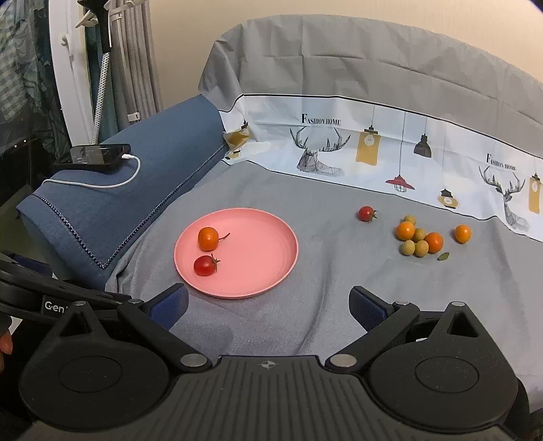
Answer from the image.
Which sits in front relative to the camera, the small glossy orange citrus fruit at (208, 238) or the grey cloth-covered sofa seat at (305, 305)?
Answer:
grey cloth-covered sofa seat
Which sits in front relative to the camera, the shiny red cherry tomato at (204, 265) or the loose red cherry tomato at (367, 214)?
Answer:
shiny red cherry tomato
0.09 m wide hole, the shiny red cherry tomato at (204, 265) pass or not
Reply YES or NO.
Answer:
YES
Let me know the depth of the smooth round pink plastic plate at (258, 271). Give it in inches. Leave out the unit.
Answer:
15
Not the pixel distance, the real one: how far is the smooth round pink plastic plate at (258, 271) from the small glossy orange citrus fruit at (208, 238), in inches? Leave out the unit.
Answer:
4
